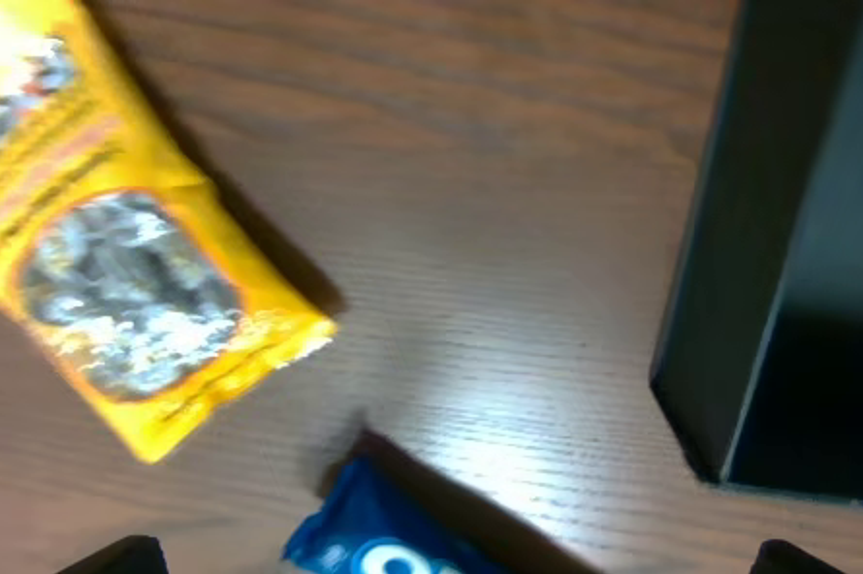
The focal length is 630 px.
Measuring horizontal pixel position from the image's left edge, is the yellow snack packet located at <30, 165> farther from that edge than the Oreo pack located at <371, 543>?
Answer:
No
Numbering them 1 and 2 from the right in this photo, which gets number 1, the Oreo pack or the yellow snack packet located at <30, 165>?
Answer:
The Oreo pack
